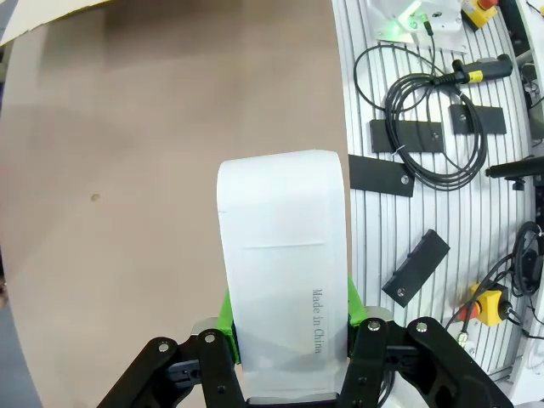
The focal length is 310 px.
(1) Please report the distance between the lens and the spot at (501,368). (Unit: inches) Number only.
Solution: 22.0
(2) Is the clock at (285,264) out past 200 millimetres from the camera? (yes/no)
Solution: no
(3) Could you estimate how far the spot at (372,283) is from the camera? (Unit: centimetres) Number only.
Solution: 55.3
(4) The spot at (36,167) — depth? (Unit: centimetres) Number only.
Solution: 39.2
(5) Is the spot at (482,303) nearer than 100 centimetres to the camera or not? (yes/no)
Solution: yes
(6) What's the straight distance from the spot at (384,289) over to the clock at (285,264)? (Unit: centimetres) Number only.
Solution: 49.7
